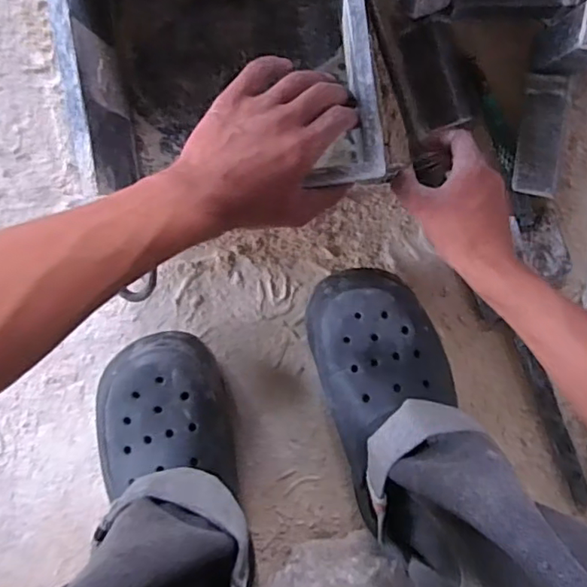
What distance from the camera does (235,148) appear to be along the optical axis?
377 mm

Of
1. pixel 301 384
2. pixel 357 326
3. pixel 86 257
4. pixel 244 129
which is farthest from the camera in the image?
pixel 301 384

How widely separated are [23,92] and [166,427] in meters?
0.339

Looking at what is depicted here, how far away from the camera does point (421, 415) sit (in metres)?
0.420

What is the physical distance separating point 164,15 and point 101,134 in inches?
5.90

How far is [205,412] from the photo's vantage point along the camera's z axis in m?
0.517

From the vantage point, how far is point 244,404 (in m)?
0.578

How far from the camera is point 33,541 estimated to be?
613mm

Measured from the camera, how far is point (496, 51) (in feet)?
1.693

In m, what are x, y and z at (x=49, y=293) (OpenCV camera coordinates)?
(-0.109, -0.002, 0.273)

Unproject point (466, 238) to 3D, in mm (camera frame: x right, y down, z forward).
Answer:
(130, -41, 396)

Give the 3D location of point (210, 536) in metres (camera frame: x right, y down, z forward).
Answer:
(-0.050, 0.156, 0.388)

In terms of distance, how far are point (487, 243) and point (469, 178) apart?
5.6 centimetres

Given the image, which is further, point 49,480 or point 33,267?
point 49,480

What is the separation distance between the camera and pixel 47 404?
57.8cm

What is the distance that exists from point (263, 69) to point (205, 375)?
10.66 inches

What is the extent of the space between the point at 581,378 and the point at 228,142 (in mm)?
277

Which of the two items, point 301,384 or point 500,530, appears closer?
point 500,530

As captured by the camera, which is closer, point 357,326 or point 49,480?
point 357,326

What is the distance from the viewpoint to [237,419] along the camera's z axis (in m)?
0.582

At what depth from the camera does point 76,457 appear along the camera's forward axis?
58.6cm

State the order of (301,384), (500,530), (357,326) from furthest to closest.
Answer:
1. (301,384)
2. (357,326)
3. (500,530)

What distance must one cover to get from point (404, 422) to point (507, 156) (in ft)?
0.924
